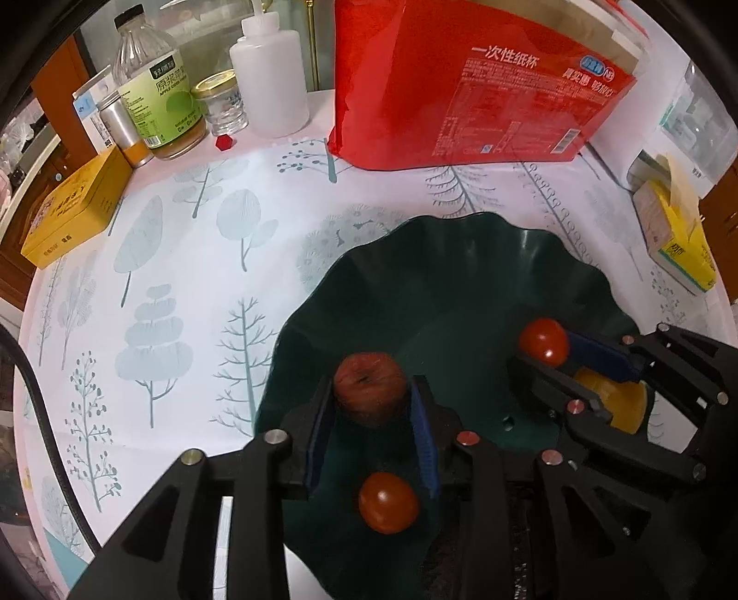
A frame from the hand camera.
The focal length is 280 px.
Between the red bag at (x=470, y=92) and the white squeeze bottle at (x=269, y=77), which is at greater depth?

white squeeze bottle

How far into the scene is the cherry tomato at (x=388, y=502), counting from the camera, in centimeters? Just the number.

9.9

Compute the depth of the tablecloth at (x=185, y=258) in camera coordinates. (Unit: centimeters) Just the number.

17.4

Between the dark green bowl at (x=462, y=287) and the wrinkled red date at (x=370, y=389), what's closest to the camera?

wrinkled red date

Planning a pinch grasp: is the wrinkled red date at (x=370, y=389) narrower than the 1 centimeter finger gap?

no

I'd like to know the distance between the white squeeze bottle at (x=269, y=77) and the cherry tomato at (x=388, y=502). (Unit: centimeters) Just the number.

29.7

